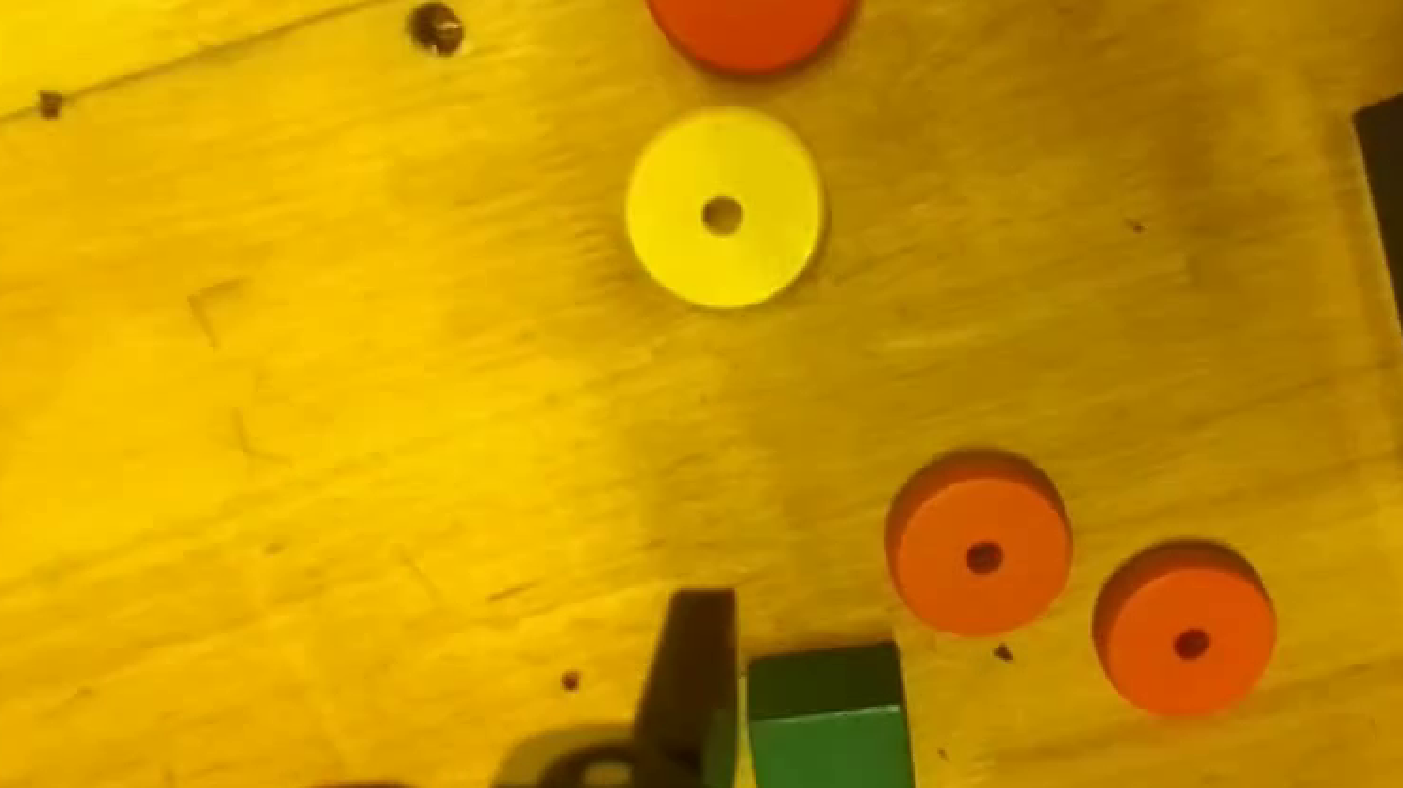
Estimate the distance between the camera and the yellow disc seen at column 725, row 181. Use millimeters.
~245 millimetres.

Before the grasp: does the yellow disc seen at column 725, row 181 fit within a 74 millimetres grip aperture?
Yes.

